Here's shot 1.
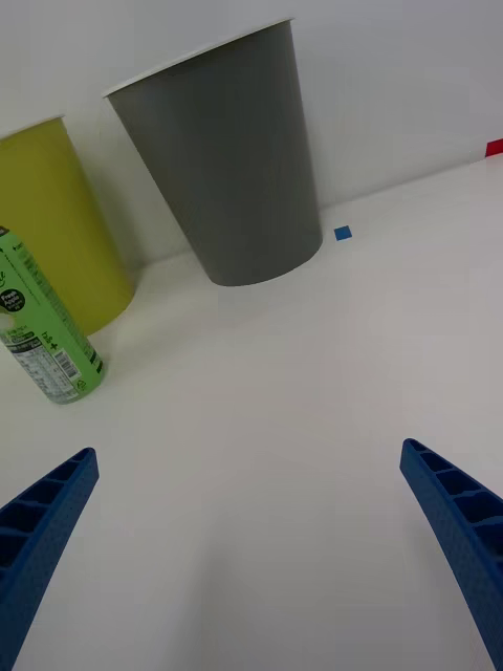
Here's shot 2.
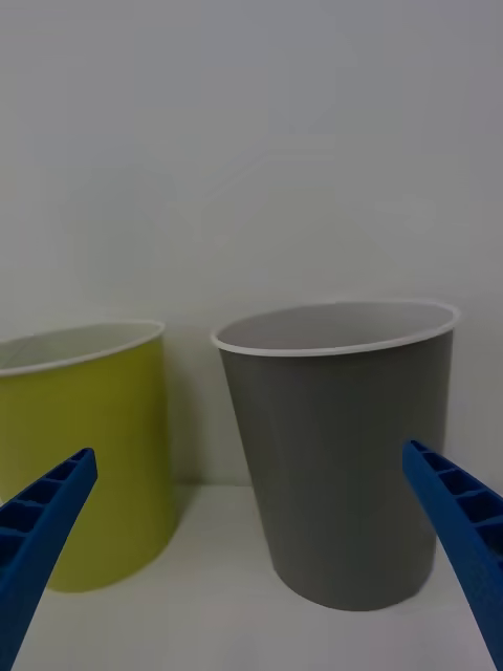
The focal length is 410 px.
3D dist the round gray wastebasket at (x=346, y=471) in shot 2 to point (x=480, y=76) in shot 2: 14.3 inches
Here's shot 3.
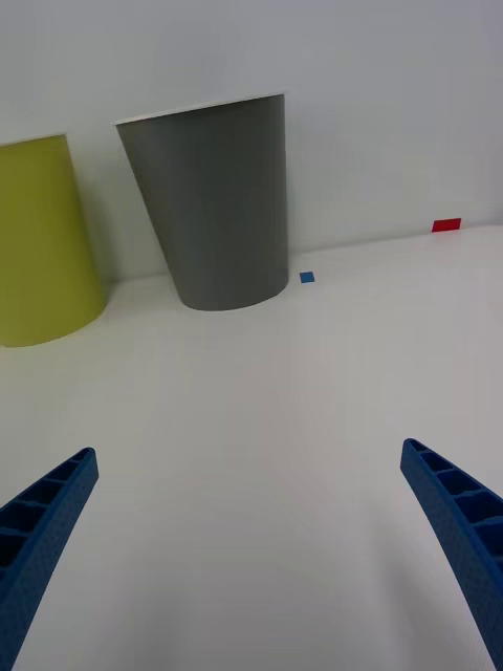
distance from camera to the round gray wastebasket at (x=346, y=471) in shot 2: 11.9 inches
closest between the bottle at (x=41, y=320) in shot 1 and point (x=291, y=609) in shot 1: point (x=291, y=609) in shot 1
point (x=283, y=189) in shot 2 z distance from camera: 16.7 inches
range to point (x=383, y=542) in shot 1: 8.1 inches
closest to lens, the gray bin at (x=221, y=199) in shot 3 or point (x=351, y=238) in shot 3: the gray bin at (x=221, y=199) in shot 3
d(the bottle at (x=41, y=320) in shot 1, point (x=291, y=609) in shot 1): 11.6 inches
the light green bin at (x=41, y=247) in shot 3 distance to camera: 18.8 inches
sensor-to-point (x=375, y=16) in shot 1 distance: 18.5 inches
